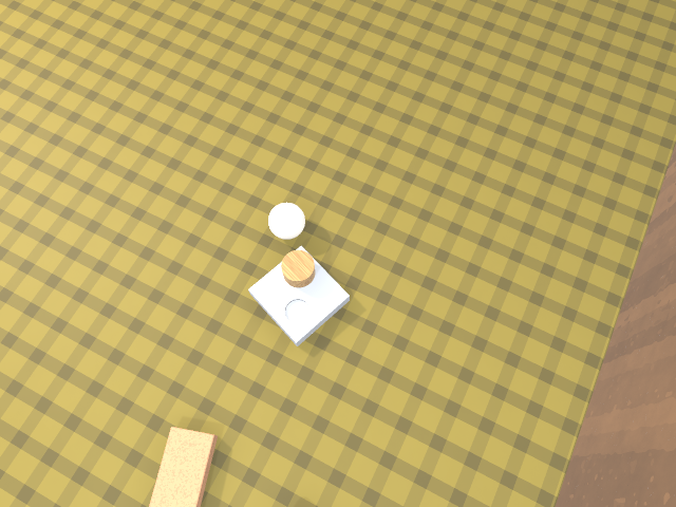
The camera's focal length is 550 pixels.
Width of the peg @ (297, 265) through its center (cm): 3.6
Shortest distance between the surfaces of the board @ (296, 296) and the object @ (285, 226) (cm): 1.3
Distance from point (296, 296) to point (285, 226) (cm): 7.9
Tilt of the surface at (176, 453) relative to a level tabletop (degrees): 0
